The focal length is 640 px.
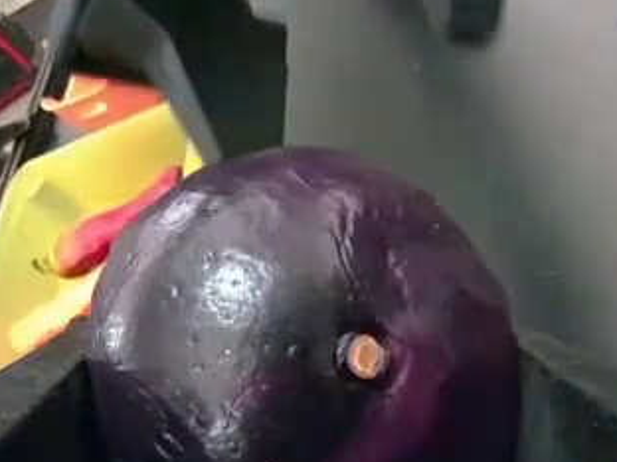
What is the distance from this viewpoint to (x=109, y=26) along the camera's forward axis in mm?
184

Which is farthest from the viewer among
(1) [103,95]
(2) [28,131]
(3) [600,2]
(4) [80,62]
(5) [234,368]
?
(2) [28,131]

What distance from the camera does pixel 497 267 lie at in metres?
0.331

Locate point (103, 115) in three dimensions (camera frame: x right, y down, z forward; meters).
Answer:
(-0.176, -0.099, 0.533)

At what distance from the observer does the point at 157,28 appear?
0.578 feet

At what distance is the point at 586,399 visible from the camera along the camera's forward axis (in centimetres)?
8.0

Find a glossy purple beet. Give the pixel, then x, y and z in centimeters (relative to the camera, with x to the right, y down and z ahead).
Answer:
(305,366), at (-0.1, 1.7, 8.1)

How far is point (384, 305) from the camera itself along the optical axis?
3.34 inches

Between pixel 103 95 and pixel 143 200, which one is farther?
pixel 103 95

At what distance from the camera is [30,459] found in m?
0.070

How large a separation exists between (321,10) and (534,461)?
1.544ft

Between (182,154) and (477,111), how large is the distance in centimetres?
20.5

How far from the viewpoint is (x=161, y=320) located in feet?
0.277

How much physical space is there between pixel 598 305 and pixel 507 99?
0.137 m

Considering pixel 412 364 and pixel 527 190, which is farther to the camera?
pixel 527 190

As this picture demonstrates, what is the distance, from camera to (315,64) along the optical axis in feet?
1.583

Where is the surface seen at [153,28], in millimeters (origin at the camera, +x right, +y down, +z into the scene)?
(-44, -57, 177)

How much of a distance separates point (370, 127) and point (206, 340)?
13.93 inches
